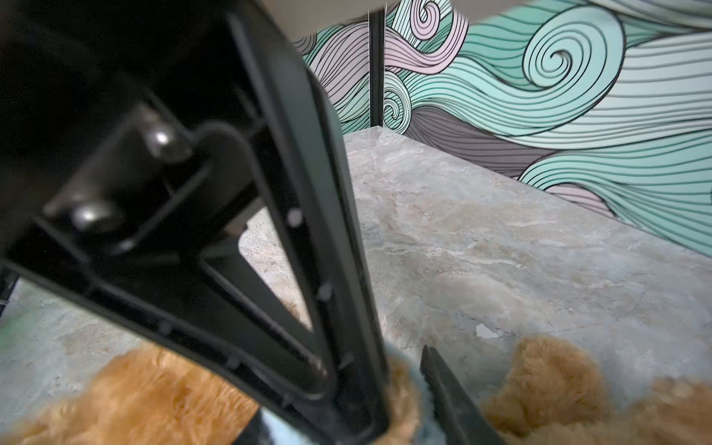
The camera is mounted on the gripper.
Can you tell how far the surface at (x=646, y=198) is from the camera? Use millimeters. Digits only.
379
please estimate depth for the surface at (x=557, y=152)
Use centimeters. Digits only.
45
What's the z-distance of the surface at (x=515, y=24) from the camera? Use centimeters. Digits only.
44
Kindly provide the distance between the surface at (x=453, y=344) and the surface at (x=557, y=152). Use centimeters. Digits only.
41
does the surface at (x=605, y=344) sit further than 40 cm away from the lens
no
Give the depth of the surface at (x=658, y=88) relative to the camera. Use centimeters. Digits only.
34
